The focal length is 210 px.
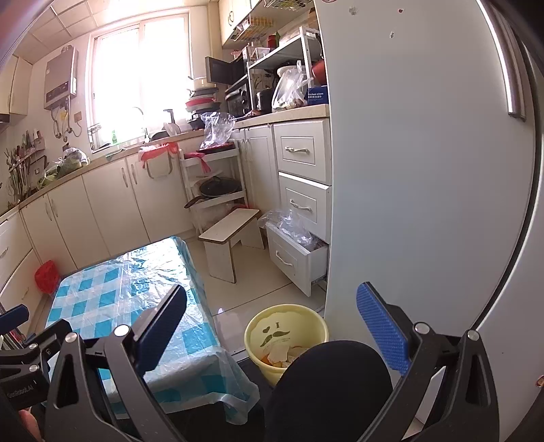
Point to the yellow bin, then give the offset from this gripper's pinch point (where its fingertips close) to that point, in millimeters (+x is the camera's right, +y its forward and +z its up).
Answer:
(258, 326), offset (-39, 427, -247)

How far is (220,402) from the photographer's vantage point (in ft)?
0.77

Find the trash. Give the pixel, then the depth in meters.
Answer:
(281,357), 0.570 meters

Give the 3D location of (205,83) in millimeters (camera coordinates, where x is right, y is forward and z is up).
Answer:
(-553, 1367, 1201)

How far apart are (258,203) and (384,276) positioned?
3.119 feet

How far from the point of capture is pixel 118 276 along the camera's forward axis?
0.47 meters

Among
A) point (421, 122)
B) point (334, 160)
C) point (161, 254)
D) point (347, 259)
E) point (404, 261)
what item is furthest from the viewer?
point (161, 254)

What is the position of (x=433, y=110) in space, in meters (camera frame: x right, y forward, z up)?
(0.217, 0.184, 0.159)

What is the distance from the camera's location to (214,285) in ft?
3.43

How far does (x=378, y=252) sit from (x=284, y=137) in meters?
0.59

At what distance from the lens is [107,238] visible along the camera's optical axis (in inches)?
46.25

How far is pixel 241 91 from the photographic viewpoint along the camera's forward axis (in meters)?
1.29

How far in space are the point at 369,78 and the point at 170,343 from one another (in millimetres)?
556

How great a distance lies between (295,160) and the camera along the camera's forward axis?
761mm

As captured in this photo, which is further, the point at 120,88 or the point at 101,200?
the point at 120,88

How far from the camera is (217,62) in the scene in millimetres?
1266

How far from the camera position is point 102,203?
108.2cm

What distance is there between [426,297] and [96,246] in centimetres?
179.6
